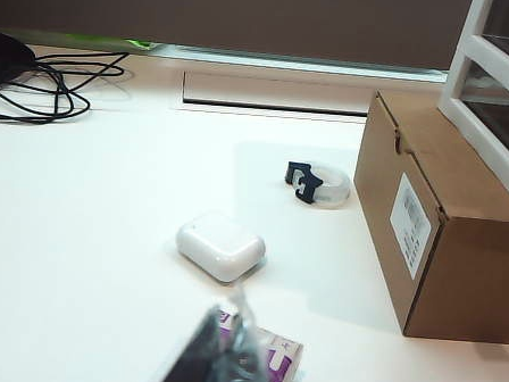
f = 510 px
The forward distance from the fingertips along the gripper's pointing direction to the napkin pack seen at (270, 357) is 3.9 in.
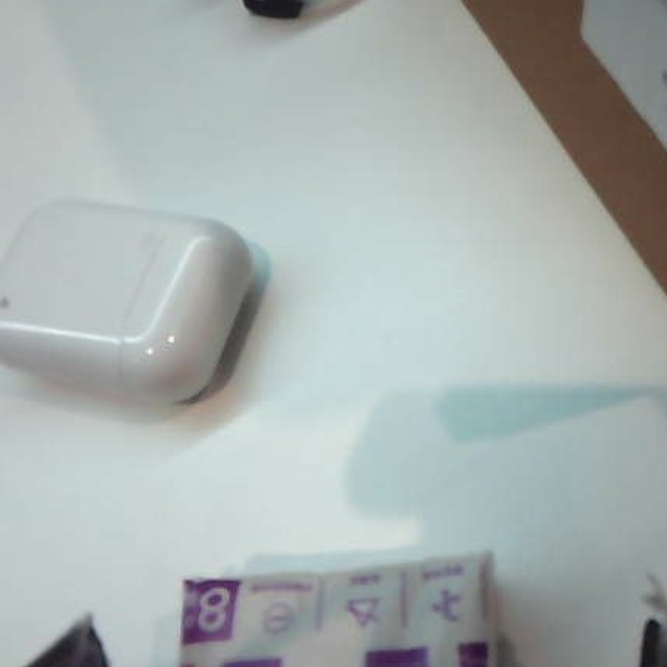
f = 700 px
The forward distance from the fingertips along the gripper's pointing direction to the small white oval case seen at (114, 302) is 2.7 in.
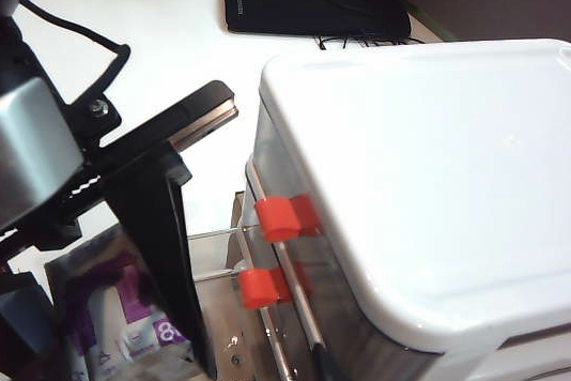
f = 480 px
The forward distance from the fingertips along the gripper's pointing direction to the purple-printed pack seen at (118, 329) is 2.3 in.
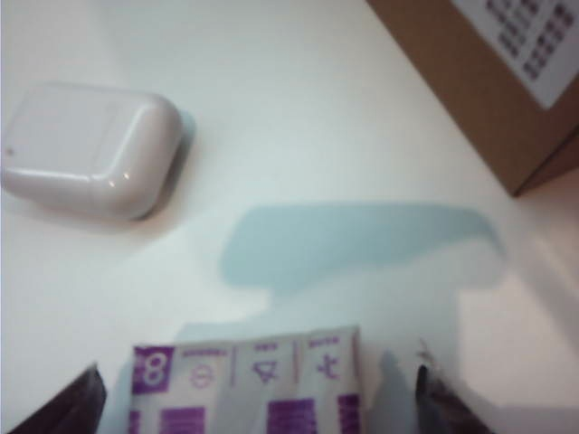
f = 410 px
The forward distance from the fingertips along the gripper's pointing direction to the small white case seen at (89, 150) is 2.0 in.
